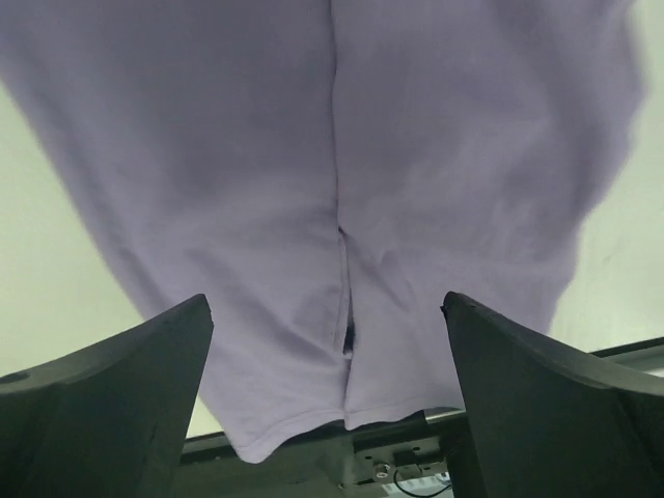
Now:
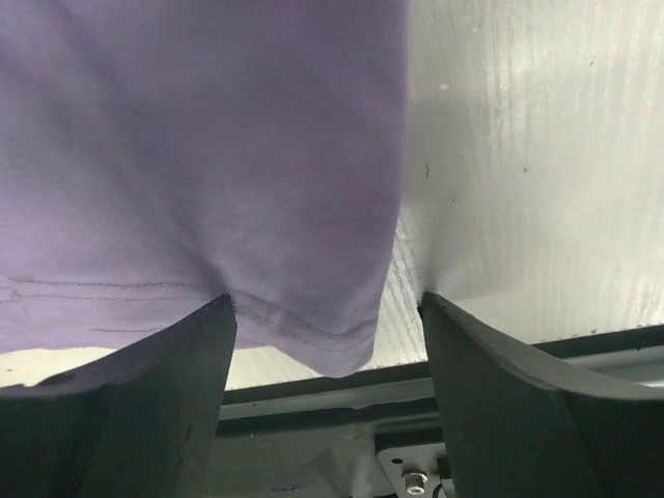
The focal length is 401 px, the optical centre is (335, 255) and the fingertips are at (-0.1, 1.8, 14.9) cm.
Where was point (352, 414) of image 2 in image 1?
[338, 430]
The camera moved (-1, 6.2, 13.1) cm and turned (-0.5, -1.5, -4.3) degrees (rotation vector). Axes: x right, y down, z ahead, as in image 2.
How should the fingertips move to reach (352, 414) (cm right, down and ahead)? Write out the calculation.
Same point in image 1: (338, 430)
Lens distortion: small, but there's too little parallax to triangulate reliably
Depth ≈ 20.8 cm
Right of the camera = (x − centre x) × depth ÷ focal length = (352 − 335) × 20.8 ÷ 401 = 0.9 cm
Down from the camera = (y − centre y) × depth ÷ focal length = (414 − 255) × 20.8 ÷ 401 = 8.2 cm
From the fingertips = (right, down, depth) − fingertips = (0.9, 8.2, 20.8) − (-0.1, 1.8, 14.9) = (1.0, 6.4, 5.9) cm
Would the fingertips close on that exact spot? no
